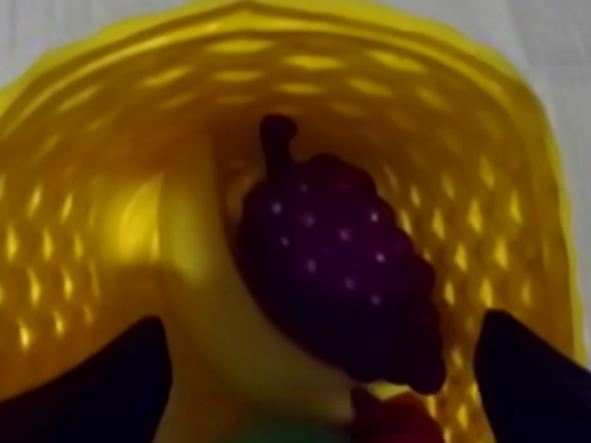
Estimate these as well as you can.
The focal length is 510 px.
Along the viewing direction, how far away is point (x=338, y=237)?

About 188 millimetres

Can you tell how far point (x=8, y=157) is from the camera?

About 132 millimetres

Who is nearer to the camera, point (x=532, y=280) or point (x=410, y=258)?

Point (x=532, y=280)

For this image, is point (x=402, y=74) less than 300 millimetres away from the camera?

Yes

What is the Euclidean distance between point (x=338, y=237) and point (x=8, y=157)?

About 117 millimetres

